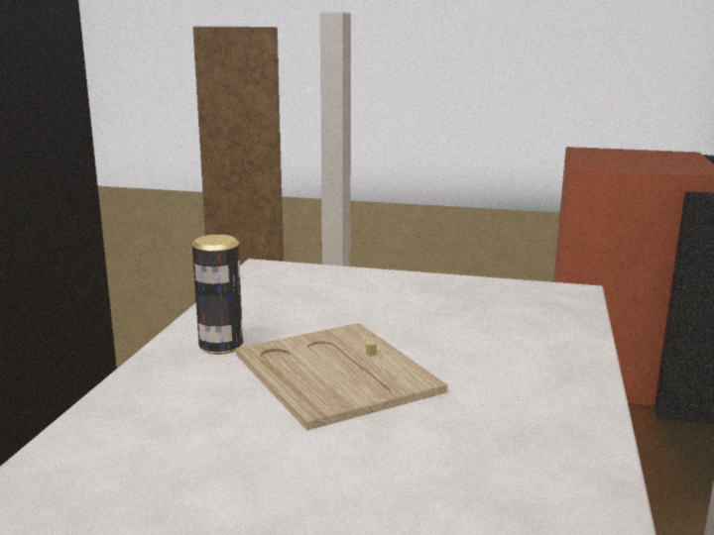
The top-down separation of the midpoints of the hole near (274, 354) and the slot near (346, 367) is 8.9 centimetres.
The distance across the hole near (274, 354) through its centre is 3.4 centimetres.
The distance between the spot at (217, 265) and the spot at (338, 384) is 19.5 centimetres.
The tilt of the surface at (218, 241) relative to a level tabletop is 1°.
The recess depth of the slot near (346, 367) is 0.3 centimetres.
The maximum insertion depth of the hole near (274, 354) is 0.4 centimetres.
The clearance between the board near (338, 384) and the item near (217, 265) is 0.7 centimetres.
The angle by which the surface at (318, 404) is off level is 0°.
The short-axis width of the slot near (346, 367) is 3.3 centimetres.
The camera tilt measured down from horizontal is 18°.
